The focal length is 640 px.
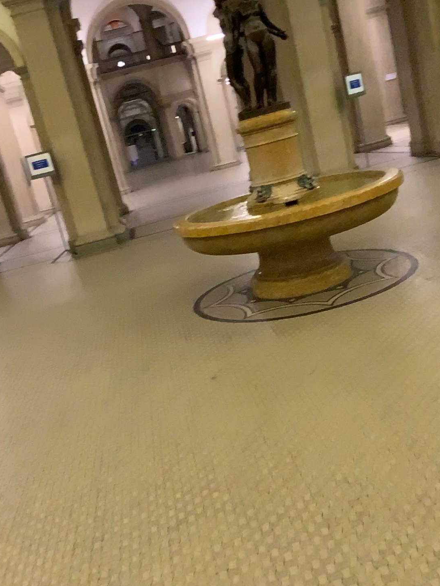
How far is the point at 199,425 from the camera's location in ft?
11.4

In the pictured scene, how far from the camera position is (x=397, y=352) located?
381cm

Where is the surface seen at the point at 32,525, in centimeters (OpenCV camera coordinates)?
(-84, 104, 288)

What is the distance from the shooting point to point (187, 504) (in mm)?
2745

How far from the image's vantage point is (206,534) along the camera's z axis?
8.22 feet

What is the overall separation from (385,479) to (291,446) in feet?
1.80

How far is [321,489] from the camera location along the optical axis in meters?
2.64

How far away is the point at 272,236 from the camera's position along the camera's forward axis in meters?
4.71

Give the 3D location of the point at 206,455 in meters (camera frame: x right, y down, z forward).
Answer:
(-0.07, 0.79, 3.14)

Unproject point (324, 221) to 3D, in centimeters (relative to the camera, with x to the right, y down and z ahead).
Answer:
(77, -53, 478)

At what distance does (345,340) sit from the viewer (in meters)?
4.19

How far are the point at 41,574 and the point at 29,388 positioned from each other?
228cm

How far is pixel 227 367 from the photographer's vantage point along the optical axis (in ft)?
13.8

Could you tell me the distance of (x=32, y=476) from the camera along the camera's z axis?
335 centimetres
